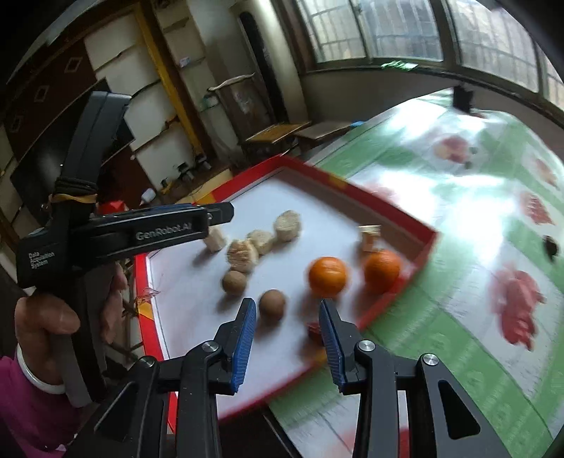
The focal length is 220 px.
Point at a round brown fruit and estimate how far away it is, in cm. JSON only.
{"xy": [273, 301], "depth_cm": 15.7}
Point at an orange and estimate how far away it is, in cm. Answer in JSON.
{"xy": [328, 272], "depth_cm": 15.2}
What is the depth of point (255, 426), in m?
0.117
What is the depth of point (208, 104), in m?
1.475
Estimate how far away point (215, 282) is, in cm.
21.0
